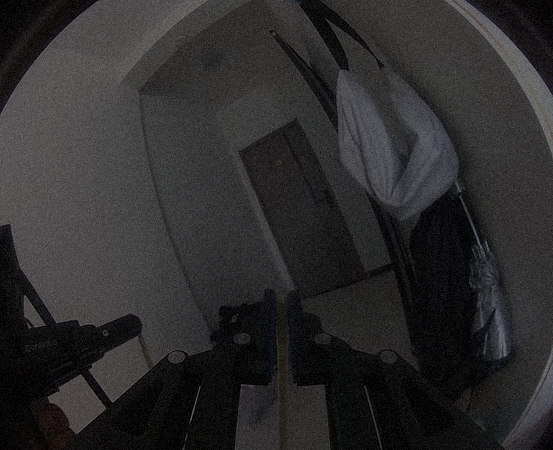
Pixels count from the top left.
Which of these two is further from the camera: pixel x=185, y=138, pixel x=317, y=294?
Pixel x=317, y=294.
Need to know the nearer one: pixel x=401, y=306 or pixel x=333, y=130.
Pixel x=401, y=306.
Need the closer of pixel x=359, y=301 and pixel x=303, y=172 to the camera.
Pixel x=359, y=301.
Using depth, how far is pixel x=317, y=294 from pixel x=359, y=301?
2.6 feet.
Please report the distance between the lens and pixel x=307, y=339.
0.3 feet.
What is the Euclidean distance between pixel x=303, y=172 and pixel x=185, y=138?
4.4 feet.
